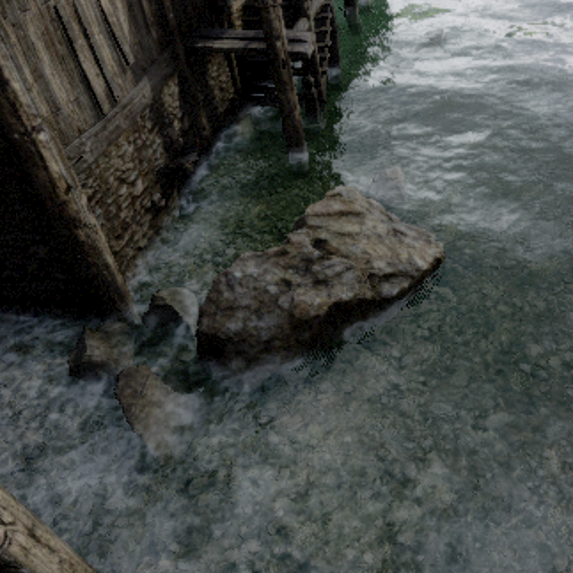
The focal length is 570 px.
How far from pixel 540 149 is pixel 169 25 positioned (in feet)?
27.6

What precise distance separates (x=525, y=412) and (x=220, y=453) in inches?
170

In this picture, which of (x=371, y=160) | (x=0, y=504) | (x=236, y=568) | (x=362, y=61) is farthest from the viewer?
(x=362, y=61)

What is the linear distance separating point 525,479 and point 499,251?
4.80 m

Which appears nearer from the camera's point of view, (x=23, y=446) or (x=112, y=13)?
(x=23, y=446)

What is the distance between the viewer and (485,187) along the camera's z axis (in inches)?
472

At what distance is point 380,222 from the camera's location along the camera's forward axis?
8.84m

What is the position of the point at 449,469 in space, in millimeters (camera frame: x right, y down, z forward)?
(2168, 2424, 7163)

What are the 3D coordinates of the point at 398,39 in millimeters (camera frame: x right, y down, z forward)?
(3813, -8171, 18995)

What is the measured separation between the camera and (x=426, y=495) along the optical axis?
6.95 m

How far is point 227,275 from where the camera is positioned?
27.3 feet

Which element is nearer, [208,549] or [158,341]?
[208,549]

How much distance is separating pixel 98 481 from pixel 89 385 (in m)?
1.59

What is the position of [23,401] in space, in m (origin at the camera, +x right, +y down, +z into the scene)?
(-3.81, 1.74, 8.94)

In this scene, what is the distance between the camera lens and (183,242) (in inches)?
457

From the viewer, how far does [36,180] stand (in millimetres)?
8371

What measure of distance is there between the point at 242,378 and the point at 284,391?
2.25ft

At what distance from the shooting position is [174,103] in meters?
12.1

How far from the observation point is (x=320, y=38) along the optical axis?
49.3 ft

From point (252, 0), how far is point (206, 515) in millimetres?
13426

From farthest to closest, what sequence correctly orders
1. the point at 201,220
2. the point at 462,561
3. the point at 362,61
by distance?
the point at 362,61
the point at 201,220
the point at 462,561

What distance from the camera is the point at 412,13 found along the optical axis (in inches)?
825

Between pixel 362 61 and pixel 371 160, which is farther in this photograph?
pixel 362 61
